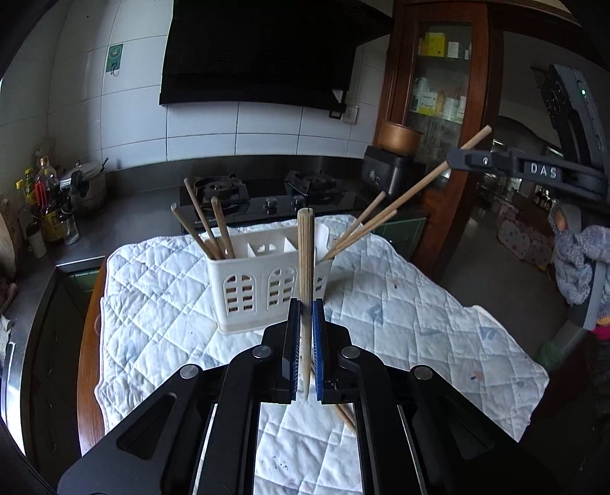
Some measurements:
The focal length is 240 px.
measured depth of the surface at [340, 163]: 1292 millimetres
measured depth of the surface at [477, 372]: 295 millimetres
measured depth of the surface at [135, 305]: 339 millimetres
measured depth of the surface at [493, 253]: 2593 millimetres
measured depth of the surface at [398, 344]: 359 millimetres
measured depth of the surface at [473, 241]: 2800 millimetres
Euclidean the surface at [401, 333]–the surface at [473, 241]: 3307 millimetres
